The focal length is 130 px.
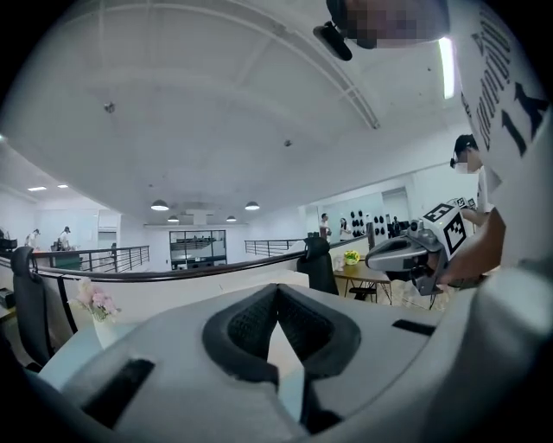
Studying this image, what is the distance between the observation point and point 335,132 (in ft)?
9.178

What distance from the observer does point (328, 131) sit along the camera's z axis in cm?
274.9

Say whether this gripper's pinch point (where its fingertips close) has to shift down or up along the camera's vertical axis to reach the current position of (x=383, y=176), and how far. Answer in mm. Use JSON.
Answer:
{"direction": "up", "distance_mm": 1022}

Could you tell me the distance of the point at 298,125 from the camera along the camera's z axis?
256.9 centimetres

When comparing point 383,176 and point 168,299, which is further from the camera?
point 383,176

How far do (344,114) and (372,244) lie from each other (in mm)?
2969

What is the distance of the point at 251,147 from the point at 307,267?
3.359 metres

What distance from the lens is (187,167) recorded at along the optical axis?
3435mm

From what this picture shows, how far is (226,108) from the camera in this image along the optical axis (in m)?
1.953

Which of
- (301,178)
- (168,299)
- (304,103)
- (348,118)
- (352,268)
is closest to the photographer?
(168,299)

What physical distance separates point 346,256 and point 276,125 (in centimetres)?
292.2

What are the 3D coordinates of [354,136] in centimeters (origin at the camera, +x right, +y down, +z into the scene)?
(200.4, -211.0, 266.7)

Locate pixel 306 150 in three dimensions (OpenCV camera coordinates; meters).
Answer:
(0.903, -2.015, 3.515)

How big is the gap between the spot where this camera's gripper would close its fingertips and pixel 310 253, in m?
0.894

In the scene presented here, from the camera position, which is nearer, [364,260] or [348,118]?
[364,260]

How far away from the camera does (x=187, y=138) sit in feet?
7.999

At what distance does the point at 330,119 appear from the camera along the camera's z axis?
2.395m

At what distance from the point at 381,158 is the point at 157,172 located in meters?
6.173

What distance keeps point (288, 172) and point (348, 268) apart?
386.2 centimetres

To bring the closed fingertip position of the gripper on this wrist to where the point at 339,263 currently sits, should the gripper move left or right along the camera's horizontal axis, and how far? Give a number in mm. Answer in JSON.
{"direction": "right", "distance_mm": 727}

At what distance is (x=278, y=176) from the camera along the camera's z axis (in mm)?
4778

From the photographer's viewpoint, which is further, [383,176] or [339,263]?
[383,176]

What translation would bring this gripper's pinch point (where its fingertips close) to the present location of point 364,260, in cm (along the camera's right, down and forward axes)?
(118.9, 50.7, 140.7)

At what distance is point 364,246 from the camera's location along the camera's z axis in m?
2.011

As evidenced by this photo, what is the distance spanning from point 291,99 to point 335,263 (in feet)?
9.258

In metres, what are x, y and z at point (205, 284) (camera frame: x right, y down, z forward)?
(-0.401, 0.370, 0.645)

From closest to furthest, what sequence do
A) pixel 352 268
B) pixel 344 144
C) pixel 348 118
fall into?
pixel 352 268 → pixel 348 118 → pixel 344 144
